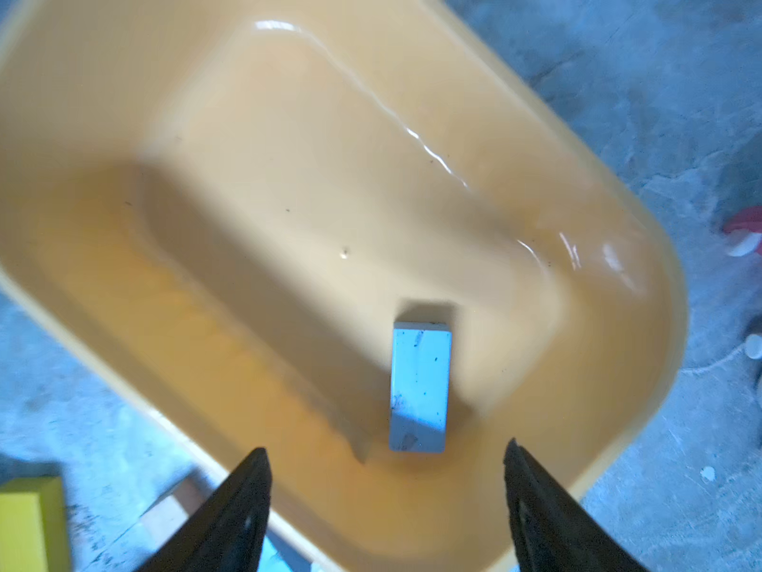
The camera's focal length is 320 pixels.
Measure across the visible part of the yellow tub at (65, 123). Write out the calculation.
Physical size ≈ 15.9 cm
Edges: (151, 419), (483, 44)
Size in pixels = √((483 − 151)² + (419 − 44)²) = 501 px
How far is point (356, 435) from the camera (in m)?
0.173
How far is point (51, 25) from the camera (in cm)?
11.4
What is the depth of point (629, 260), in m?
0.112
